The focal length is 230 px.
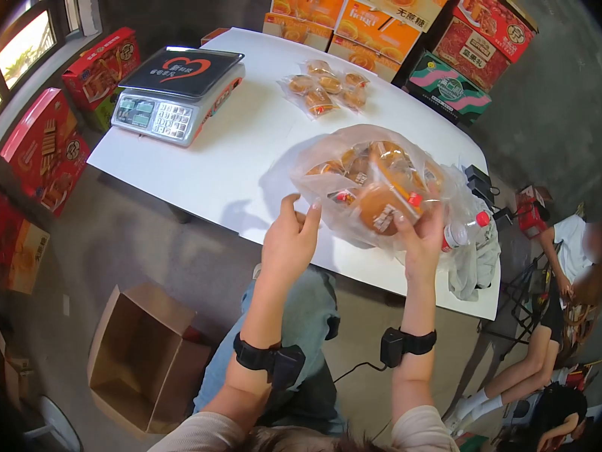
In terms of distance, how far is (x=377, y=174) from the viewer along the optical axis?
0.939 feet

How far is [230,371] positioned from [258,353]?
62 mm

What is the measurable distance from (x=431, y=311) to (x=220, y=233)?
0.84 m

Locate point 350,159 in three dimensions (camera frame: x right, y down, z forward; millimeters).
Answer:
(97, -130, 433)

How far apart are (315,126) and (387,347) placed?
0.59 metres

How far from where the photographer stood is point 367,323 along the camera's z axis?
0.82m

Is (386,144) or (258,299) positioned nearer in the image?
(258,299)

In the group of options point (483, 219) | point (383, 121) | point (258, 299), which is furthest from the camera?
point (383, 121)

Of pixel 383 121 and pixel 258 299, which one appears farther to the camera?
pixel 383 121

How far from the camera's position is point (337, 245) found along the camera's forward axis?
51.6cm

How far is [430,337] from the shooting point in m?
0.29

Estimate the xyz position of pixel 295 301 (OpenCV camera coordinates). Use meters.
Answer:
(-0.009, 0.116, 0.341)

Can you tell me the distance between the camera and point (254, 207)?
19.92 inches

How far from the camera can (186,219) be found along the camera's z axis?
2.992 ft

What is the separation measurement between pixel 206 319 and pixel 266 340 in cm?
61.4

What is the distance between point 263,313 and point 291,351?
0.208 ft

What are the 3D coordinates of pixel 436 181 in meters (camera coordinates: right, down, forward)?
(0.284, -0.093, 0.419)

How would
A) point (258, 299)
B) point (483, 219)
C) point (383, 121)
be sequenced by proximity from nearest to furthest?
point (258, 299), point (483, 219), point (383, 121)

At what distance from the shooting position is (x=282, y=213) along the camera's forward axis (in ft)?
1.02

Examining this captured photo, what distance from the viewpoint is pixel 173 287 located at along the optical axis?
78.4 cm

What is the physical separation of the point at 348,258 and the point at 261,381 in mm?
330

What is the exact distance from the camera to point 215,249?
2.937 ft

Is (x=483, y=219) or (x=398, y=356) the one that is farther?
(x=483, y=219)
